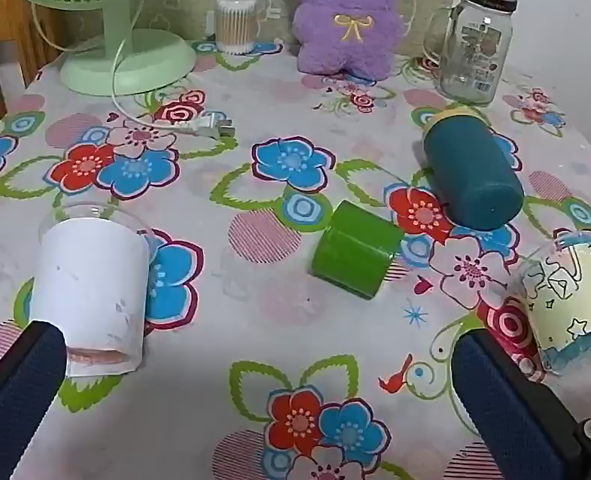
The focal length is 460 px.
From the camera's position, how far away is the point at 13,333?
0.26 meters

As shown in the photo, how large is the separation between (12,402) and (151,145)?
366 millimetres

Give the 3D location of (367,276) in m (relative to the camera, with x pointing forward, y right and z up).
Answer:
(0.289, 0.045, -0.023)

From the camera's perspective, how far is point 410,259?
13.42 inches

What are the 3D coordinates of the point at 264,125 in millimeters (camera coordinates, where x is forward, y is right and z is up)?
(454, -30, 115)

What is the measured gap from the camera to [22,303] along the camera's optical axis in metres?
0.28

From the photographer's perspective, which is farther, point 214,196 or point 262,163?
point 262,163

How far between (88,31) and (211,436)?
0.59m

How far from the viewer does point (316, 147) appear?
1.426ft

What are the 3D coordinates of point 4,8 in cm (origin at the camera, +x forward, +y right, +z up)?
(49.6, -40.8, 32.0)

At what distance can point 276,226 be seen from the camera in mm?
354

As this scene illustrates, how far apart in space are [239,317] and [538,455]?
0.23 m

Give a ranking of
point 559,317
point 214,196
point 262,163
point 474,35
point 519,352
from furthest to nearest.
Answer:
point 474,35 → point 262,163 → point 214,196 → point 519,352 → point 559,317

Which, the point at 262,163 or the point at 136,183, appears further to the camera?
the point at 262,163

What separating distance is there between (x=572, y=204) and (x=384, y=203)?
213 mm

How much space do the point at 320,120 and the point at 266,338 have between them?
0.27 m

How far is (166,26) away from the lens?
0.59 metres

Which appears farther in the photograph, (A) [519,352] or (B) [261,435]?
(A) [519,352]

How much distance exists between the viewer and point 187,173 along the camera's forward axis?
390 mm

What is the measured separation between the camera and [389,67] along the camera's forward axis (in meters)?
0.55

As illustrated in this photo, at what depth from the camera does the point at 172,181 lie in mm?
379

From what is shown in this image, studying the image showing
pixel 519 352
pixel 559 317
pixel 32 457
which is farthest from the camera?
pixel 519 352

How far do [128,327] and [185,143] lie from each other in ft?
0.78
